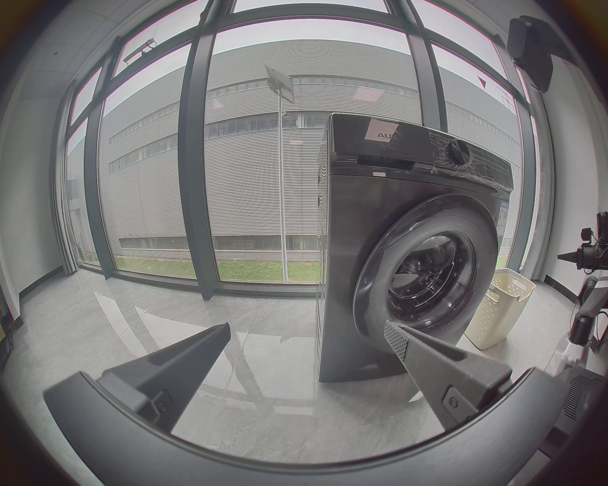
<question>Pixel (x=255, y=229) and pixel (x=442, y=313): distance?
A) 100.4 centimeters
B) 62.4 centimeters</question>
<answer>A</answer>
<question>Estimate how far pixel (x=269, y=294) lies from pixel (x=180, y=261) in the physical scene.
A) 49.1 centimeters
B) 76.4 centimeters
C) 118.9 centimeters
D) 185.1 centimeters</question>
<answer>B</answer>
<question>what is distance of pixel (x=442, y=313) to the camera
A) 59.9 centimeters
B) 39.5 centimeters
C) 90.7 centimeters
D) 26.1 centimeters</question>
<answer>B</answer>
